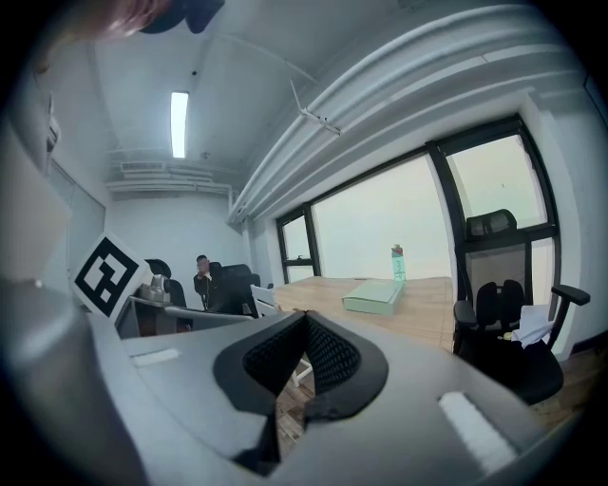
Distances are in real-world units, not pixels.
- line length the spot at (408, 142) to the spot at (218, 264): 9.6 ft.
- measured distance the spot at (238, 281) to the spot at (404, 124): 6.9 ft.
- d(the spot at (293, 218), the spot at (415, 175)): 6.0 ft.
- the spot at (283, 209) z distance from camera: 7.5 ft.
